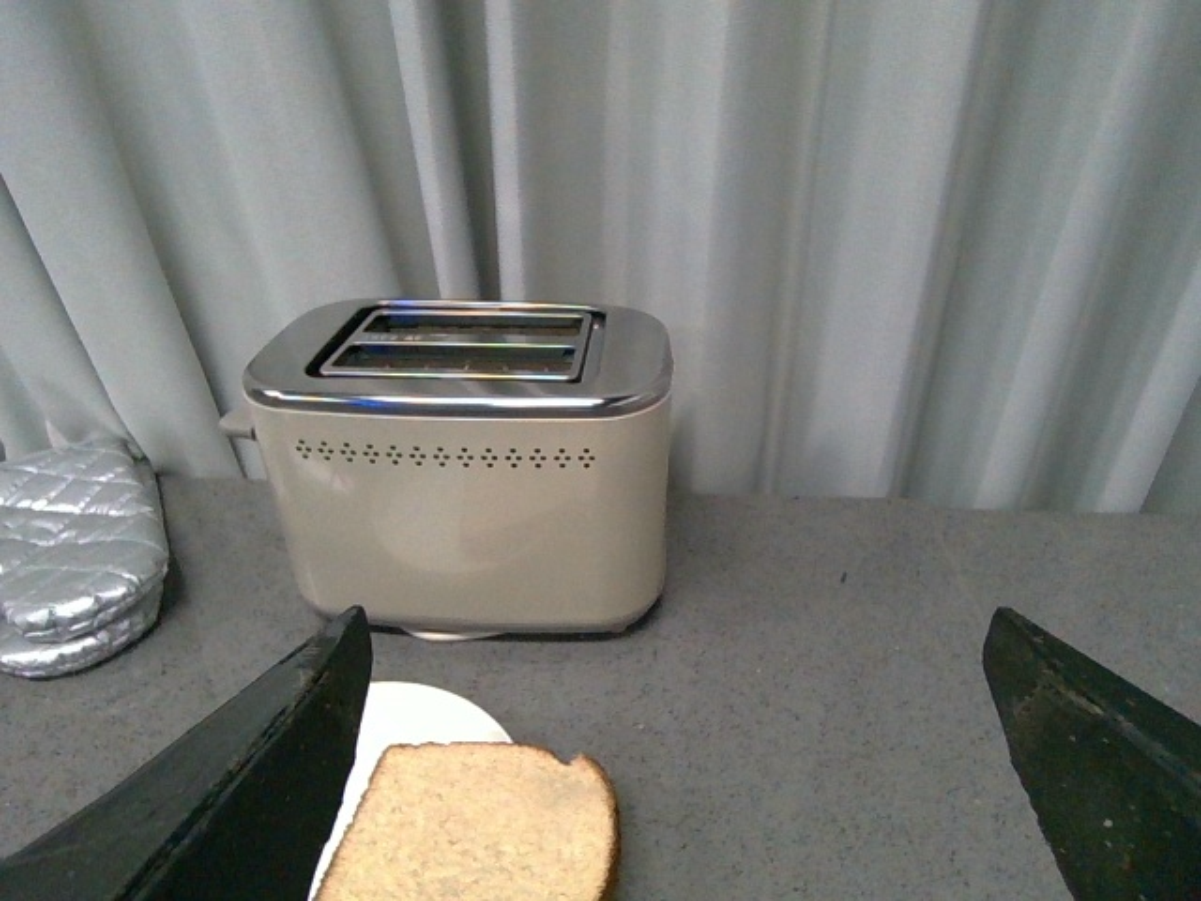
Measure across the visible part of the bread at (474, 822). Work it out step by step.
Real span ≈ 13.1 cm
Edges: (353, 822), (616, 822)
Apparent span = 616 - 353 = 263 px
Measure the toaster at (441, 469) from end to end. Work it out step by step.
Real span ≈ 23.3 cm
Edges: (267, 469), (667, 469)
Apparent span = 667 - 267 = 400 px
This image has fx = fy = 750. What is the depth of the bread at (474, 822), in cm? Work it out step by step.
Depth = focal length · real span / apparent span = 750 · 13.1 / 263 = 37.4 cm
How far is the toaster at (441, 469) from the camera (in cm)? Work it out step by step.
Depth = focal length · real span / apparent span = 750 · 23.3 / 400 = 43.7 cm
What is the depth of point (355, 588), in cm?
47.2
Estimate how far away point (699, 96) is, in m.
0.497
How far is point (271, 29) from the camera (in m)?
0.475
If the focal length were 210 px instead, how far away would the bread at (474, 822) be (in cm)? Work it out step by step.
Depth = focal length · real span / apparent span = 210 · 13.1 / 263 = 10.5 cm
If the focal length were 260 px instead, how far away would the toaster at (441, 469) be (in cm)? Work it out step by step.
Depth = focal length · real span / apparent span = 260 · 23.3 / 400 = 15.1 cm
